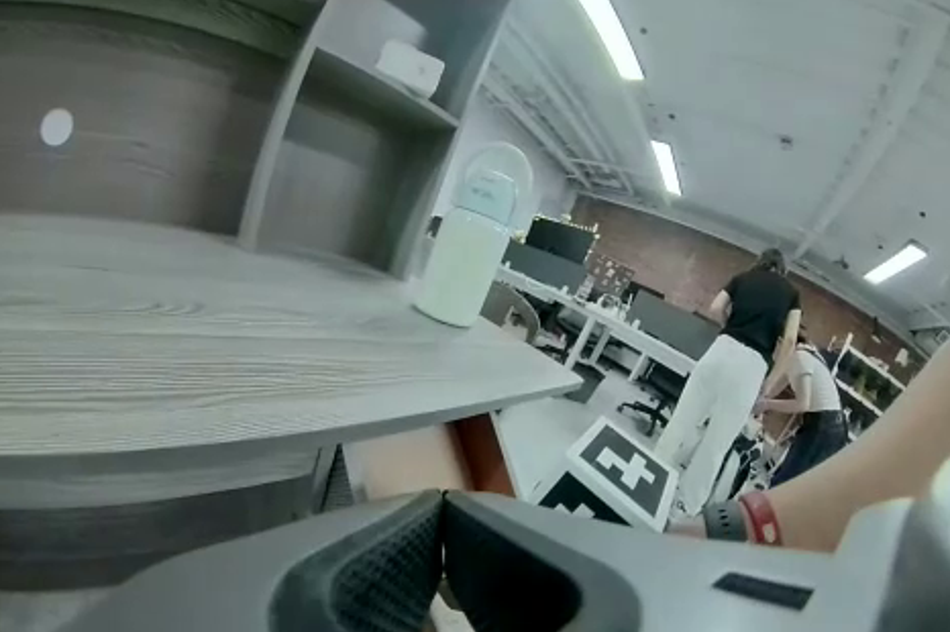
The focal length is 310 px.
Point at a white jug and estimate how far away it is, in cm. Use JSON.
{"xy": [471, 243], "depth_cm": 32.1}
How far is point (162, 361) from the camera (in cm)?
12.0
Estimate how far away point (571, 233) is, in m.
2.14
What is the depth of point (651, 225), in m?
3.58
